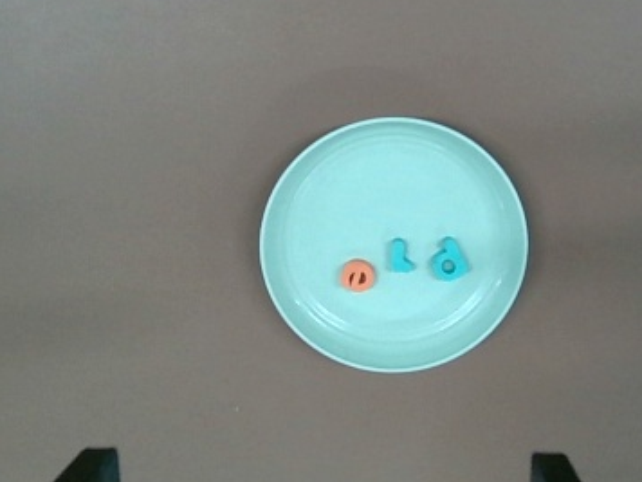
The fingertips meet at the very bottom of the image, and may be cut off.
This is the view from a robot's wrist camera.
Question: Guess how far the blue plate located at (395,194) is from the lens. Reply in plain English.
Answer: The blue plate sits 527 mm from the camera.

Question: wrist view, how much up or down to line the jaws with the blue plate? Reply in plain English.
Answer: In the wrist camera image, the vertical offset of the blue plate from the gripper's pointing line is 32 mm up.

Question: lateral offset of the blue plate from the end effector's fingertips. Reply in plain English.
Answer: Measured sideways from the fingers, the position of the blue plate is 28 mm right.

